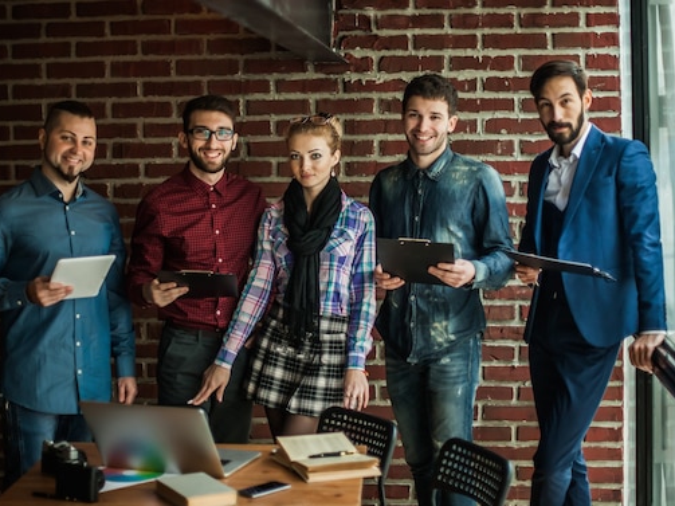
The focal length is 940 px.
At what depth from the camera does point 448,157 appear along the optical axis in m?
3.27

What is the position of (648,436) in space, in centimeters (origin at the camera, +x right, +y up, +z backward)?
(127, -75, -386)

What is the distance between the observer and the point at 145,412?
2.33 metres

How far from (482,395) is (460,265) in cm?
123

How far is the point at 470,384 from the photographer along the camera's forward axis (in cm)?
325

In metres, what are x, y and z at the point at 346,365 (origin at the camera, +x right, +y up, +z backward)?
(0.03, -0.38, -3.16)

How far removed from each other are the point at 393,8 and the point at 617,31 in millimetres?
928

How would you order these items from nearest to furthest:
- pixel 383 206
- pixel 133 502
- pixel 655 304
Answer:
pixel 133 502 < pixel 655 304 < pixel 383 206

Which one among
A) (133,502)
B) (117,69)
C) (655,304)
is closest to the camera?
(133,502)

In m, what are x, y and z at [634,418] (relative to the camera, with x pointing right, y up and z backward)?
(1.28, -0.71, -4.09)

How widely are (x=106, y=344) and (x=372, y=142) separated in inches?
56.1

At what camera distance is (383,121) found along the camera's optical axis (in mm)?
4023

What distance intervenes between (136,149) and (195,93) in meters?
0.36

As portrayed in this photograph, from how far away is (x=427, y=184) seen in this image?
10.7ft

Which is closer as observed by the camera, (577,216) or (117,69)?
(577,216)

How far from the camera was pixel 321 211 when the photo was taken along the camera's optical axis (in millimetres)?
3169

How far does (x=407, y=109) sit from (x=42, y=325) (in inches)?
57.0

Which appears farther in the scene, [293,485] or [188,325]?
[188,325]

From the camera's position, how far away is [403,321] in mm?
3263

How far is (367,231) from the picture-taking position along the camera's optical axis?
3232 millimetres

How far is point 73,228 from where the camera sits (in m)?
3.27

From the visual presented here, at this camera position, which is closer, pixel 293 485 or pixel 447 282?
pixel 293 485

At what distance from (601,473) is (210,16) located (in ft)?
8.47
